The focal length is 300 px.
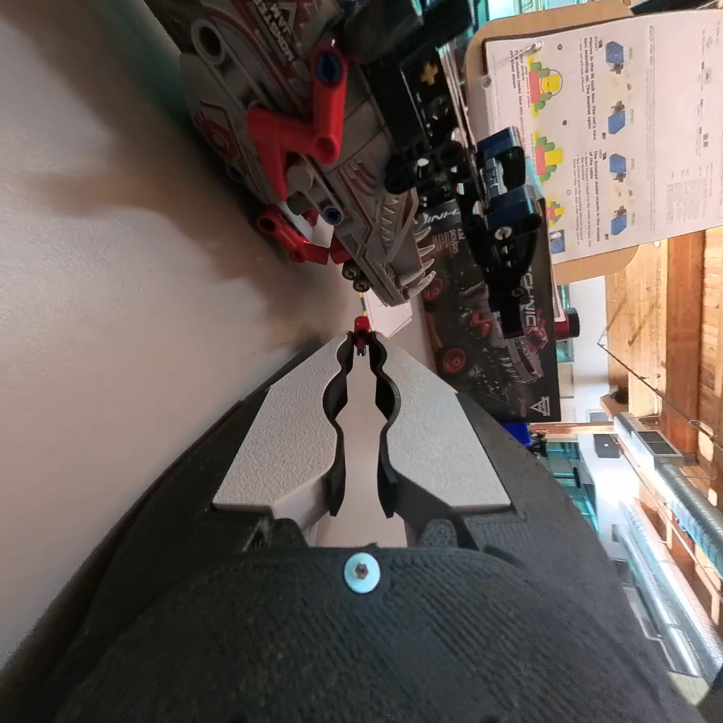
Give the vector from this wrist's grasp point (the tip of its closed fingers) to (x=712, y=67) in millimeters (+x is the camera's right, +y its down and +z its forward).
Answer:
(490, -396, 271)

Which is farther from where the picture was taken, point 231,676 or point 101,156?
point 101,156

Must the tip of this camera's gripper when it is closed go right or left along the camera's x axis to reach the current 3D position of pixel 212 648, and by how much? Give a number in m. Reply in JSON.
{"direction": "left", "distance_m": 0.021}

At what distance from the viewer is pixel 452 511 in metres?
0.063

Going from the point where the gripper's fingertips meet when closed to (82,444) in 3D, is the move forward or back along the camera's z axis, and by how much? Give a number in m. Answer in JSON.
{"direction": "back", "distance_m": 0.092}

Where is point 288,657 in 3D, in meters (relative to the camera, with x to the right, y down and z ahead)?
(-0.010, 0.040, 0.041)

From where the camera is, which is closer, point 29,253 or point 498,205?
point 29,253

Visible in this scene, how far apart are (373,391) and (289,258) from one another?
0.103 m

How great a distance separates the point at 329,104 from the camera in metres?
0.071

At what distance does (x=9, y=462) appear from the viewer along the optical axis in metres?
0.051

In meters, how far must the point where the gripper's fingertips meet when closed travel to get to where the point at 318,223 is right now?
0.062

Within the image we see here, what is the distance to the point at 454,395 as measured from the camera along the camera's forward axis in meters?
0.093

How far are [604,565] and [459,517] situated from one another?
0.025 meters

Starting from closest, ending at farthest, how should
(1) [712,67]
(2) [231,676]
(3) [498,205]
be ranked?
(2) [231,676], (3) [498,205], (1) [712,67]

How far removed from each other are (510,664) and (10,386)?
8.9cm

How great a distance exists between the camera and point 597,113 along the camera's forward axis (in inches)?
16.08

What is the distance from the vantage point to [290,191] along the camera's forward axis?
0.096 metres

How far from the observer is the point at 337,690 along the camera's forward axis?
0.039 meters

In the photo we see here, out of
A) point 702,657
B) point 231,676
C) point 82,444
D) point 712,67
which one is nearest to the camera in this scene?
point 231,676

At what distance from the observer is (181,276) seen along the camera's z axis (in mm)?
84

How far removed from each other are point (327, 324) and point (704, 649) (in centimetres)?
709.8

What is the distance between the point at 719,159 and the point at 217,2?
72.9 centimetres

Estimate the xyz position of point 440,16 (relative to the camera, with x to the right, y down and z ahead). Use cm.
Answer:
(1.6, -7.1, 6.3)

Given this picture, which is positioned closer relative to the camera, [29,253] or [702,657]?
[29,253]

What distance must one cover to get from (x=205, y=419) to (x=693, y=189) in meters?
0.707

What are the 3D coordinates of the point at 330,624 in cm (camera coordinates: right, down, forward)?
(-0.4, 3.8, 4.4)

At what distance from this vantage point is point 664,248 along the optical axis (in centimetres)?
427.9
